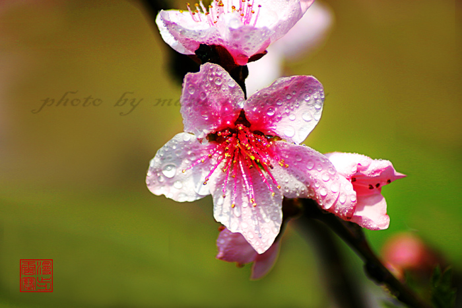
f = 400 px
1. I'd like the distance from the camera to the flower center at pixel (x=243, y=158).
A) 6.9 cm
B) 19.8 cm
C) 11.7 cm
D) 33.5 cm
A)
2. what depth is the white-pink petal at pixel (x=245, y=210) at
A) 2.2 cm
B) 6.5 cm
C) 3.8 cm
B)
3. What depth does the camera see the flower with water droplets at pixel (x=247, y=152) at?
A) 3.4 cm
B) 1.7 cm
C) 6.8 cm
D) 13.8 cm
C)
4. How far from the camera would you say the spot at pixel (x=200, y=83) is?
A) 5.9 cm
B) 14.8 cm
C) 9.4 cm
A)
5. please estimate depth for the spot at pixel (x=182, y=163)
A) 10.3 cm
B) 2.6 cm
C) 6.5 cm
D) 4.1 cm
C)
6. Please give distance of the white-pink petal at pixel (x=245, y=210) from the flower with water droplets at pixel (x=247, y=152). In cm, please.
1.0 cm
